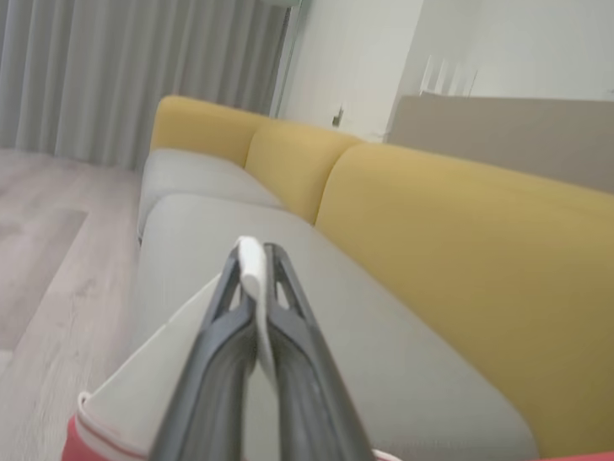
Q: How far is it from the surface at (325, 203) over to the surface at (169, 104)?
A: It comes to 1.54 meters.
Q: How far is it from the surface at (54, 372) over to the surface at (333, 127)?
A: It comes to 1.85 meters.
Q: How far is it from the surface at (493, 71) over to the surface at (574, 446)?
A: It comes to 1.47 meters.
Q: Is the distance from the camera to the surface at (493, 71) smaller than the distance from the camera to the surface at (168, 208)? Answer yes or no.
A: No
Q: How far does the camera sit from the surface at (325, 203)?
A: About 1.55 meters from the camera.
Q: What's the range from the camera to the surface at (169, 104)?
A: Its depth is about 2.54 meters.
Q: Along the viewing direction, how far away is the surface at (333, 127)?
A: Close to 2.32 meters.
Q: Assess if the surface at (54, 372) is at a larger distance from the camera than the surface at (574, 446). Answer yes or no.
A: Yes
